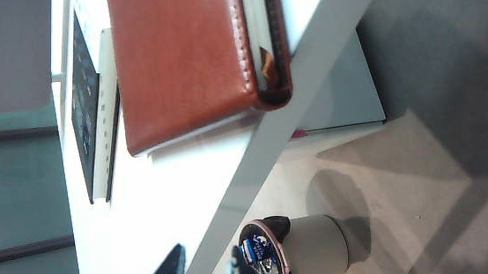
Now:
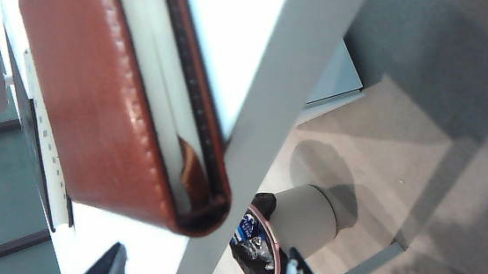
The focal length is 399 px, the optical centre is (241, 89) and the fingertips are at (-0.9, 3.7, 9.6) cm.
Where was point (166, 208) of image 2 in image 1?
[250, 84]
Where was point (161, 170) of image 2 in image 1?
[250, 59]
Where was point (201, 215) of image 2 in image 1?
[274, 94]
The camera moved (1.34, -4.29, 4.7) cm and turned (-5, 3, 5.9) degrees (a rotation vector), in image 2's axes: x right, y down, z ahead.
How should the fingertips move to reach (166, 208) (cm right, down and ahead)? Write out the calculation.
Same point in image 1: (250, 84)
Lens distortion: small
With the camera's turn undone = (250, 84) rotated by (5, -3, -5.9) degrees = (227, 49)
Parallax in y = 49 − 208 = -159 px
Pixels from centre = 49 − 89 = -40 px
Depth = (focal length × move down − pixels from centre × move ahead) ÷ parallax = (399 × (-4.29) − (-40) × 4.7) ÷ (-159) = (-1711.71 − (-188)) ÷ (-159) = -1523.71 ÷ (-159) = 9.6 cm
Right of the camera = (x − centre x) × depth ÷ focal length = (166 − 241) × 9.6 ÷ 399 = -1.8 cm
Down from the camera = (y − centre y) × depth ÷ focal length = (208 − 89) × 9.6 ÷ 399 = 2.9 cm
Offset = (right, down, depth) − fingertips = (-1.8, 2.9, 9.6) − (-0.9, 3.7, 9.6) = (-0.9, -0.8, 0.0) cm
Would closing now pinch that exact spot? yes
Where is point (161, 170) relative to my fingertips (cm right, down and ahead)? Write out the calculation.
Same point in image 1: (250, 59)
Lens distortion: small
With the camera's turn undone = (250, 59) rotated by (5, -3, -5.9) degrees = (224, 24)
Parallax in y = 24 − 170 = -146 px
Pixels from centre = 24 − 89 = -65 px
Depth = (focal length × move down − pixels from centre × move ahead) ÷ parallax = (399 × (-4.29) − (-65) × 4.7) ÷ (-146) = (-1711.71 − (-305.5)) ÷ (-146) = -1406.21 ÷ (-146) = 9.6 cm
Right of the camera = (x − centre x) × depth ÷ focal length = (161 − 241) × 9.6 ÷ 399 = -1.9 cm
Down from the camera = (y − centre y) × depth ÷ focal length = (170 − 89) × 9.6 ÷ 399 = 1.9 cm
Offset = (right, down, depth) − fingertips = (-1.9, 1.9, 9.6) − (-0.9, 3.7, 9.6) = (-1.0, -1.8, 0.0) cm
Would closing now pinch that exact spot? maybe
